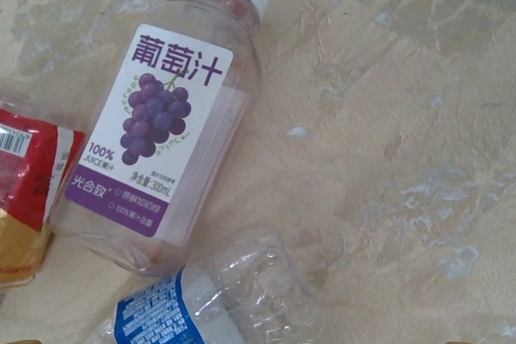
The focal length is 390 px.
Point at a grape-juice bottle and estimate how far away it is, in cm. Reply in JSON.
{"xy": [134, 194], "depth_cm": 17.8}
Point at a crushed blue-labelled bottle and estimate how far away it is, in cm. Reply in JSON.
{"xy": [179, 343], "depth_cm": 15.8}
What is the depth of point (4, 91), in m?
0.176
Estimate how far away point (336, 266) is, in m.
0.195
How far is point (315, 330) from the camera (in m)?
0.152
